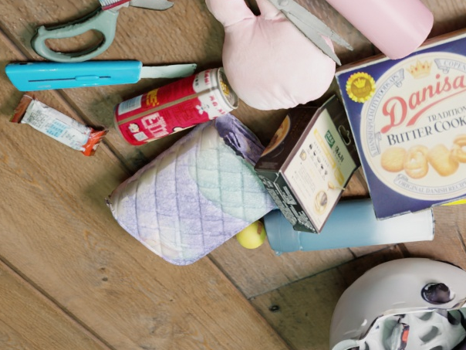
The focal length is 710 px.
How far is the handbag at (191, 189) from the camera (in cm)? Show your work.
Opposite edges: (127, 233), (261, 144)
True size: about 19.8 cm
Size in the image = sqrt((261 - 127)^2 + (233 - 144)^2) = 161 px
Depth = focal length * true size / size in the image = 710 * 19.8 / 161 = 87.3 cm
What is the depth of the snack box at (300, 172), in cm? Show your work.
Opposite edges: (342, 104), (281, 211)
True size: about 14.6 cm
Size in the image = sqrt((342 - 281)^2 + (211 - 104)^2) = 123 px
Depth = focal length * true size / size in the image = 710 * 14.6 / 123 = 84.3 cm
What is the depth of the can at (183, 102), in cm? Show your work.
Opposite edges: (118, 129), (230, 86)
True size: about 13.5 cm
Size in the image = sqrt((230 - 118)^2 + (129 - 86)^2) = 120 px
Depth = focal length * true size / size in the image = 710 * 13.5 / 120 = 79.9 cm
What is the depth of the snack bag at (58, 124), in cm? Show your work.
Opposite edges: (17, 106), (97, 145)
True size: about 10.4 cm
Size in the image = sqrt((97 - 17)^2 + (145 - 106)^2) = 89 px
Depth = focal length * true size / size in the image = 710 * 10.4 / 89 = 83.0 cm
